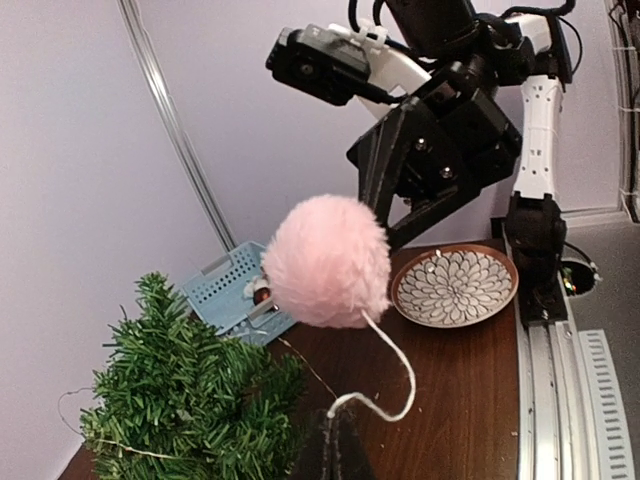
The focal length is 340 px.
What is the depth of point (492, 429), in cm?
31.1
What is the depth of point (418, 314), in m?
0.501
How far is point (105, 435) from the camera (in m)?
0.148
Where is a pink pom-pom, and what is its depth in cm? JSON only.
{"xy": [325, 260], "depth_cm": 11.8}
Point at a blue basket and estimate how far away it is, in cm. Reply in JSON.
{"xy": [214, 292], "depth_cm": 77.2}
